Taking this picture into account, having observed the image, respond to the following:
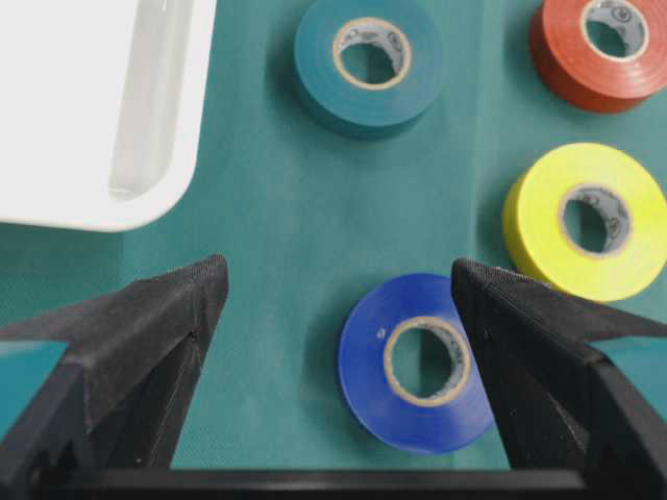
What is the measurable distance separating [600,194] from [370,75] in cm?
12.3

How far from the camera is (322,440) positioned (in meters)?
0.280

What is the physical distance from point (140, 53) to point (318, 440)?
193 millimetres

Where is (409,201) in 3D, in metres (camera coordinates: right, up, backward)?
(0.041, 0.021, -0.311)

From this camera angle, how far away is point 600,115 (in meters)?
0.335

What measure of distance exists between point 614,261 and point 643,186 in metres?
0.040

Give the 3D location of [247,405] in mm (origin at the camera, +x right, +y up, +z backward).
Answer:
(-31, -67, -280)

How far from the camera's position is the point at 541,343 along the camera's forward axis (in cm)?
11.4

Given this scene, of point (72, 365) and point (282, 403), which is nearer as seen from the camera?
point (72, 365)

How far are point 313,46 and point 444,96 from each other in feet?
0.230

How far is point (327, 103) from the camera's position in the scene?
0.299 metres

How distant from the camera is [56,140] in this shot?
0.295 metres

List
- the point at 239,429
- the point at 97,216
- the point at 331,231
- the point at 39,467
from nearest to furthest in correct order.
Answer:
the point at 39,467 → the point at 97,216 → the point at 239,429 → the point at 331,231

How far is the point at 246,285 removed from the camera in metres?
0.292

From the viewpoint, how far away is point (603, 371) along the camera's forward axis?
9.3 cm

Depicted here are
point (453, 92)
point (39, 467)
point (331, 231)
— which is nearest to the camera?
point (39, 467)

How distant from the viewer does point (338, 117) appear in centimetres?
29.9

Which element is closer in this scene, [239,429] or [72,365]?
[72,365]

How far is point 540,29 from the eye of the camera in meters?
0.327

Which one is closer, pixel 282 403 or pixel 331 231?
pixel 282 403

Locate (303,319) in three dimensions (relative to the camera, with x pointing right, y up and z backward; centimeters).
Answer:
(-0.8, -3.2, -29.1)

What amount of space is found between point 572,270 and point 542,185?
0.040 m

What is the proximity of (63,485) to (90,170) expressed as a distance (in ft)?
0.754
